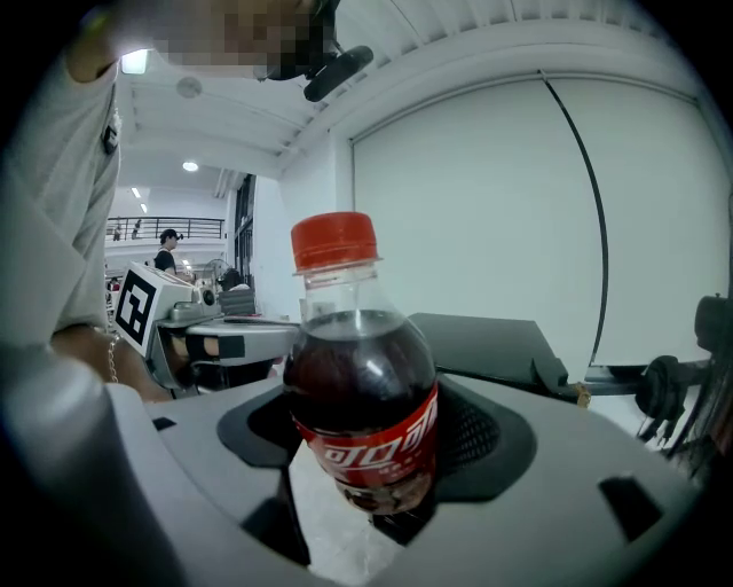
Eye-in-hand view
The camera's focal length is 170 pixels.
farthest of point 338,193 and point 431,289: point 338,193
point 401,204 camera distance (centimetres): 120.6
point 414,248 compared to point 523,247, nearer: point 523,247
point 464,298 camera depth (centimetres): 101.5
